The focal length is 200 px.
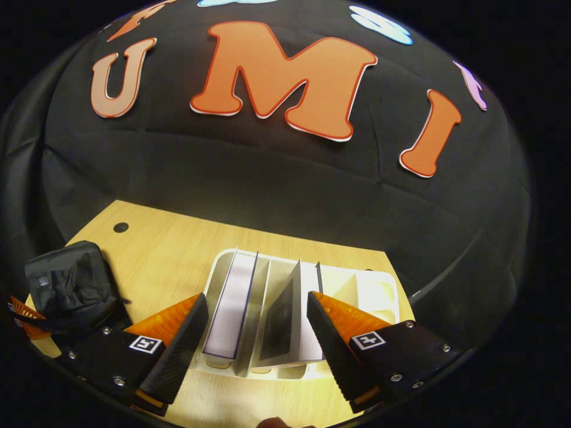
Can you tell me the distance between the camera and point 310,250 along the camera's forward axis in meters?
0.609

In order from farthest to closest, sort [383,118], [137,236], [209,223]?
[209,223] → [137,236] → [383,118]

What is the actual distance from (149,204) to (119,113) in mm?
386

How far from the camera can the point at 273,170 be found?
0.466 metres

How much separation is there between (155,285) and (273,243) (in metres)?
0.375

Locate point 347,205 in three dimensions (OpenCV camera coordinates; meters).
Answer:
(0.183, -0.029, 0.536)

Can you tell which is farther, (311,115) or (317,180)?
(317,180)

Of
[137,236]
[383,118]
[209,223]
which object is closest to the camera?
[383,118]

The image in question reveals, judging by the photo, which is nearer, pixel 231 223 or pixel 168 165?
pixel 168 165

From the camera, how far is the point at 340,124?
1.215 feet

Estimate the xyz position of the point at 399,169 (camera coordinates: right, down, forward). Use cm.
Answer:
(31.4, -13.4, 43.9)

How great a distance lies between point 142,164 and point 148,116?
182mm

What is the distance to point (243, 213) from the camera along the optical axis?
0.581 m

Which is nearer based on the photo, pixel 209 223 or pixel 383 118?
pixel 383 118

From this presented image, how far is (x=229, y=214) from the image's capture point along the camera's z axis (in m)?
0.586

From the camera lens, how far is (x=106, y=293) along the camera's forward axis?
21.8cm

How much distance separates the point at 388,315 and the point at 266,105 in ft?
1.736

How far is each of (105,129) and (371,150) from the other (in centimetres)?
76.7

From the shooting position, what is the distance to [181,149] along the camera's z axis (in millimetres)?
418

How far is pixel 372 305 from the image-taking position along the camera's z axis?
278 mm

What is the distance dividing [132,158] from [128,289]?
0.435m

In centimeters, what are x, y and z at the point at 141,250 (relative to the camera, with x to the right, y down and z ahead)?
(-39.8, 11.7, 41.2)

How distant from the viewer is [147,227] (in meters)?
0.494
